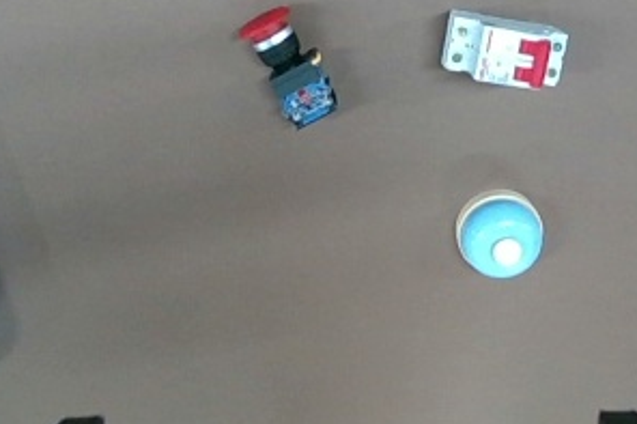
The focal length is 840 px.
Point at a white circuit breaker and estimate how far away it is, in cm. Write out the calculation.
Position in the image: (504, 52)
Edges: (498, 85), (510, 19)
Size in pixels = √((510 − 498)² + (85 − 19)²) = 67 px
Physical size ≈ 4.3 cm
Distance = focal length × physical size ÷ size in pixels = 840 × 4.3 ÷ 67 = 53.9 cm
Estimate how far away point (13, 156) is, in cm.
59.2
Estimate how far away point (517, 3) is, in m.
0.58
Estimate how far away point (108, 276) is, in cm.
62.1
